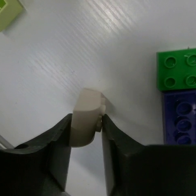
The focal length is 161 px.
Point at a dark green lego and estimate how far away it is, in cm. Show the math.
Pixel: (188, 69)
Edge pixels: (187, 49), (190, 88)
Apparent size = sqrt((190 - 187)^2 + (88 - 49)^2) = 39 px
Physical size ≈ 3.1 cm
Distance = focal length * physical size / apparent size = 161 * 3.1 / 39 = 12.8 cm
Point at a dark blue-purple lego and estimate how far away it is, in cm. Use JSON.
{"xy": [184, 118], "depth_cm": 13.5}
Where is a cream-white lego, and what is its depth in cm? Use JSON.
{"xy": [86, 117], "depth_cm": 11.6}
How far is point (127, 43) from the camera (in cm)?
13.5
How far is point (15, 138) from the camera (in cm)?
19.0
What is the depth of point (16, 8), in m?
0.13
